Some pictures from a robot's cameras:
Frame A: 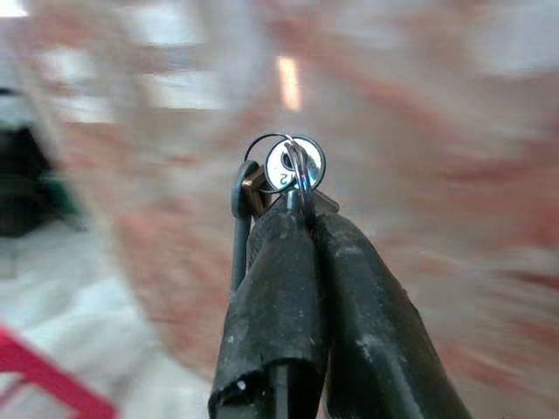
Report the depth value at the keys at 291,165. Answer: approximately 105 mm
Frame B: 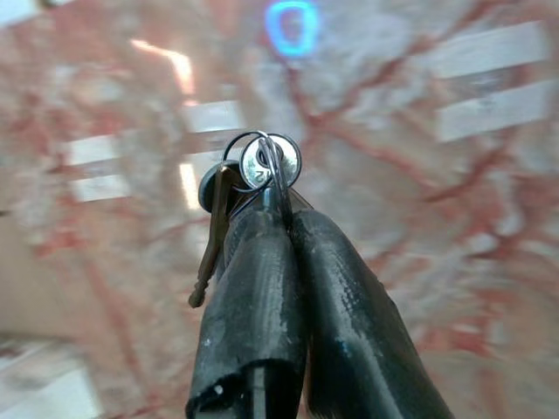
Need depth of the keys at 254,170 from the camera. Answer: approximately 100 mm
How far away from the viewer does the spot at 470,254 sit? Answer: approximately 382 mm
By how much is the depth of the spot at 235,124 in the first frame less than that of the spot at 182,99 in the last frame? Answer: 124 mm
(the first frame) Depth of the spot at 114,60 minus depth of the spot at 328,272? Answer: approximately 287 mm
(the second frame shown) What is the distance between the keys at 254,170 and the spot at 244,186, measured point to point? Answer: approximately 7 mm
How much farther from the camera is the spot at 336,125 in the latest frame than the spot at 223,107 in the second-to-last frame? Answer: 80 mm
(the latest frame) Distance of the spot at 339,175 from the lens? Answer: approximately 399 mm
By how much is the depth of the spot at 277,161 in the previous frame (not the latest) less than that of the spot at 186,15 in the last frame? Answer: 288 mm
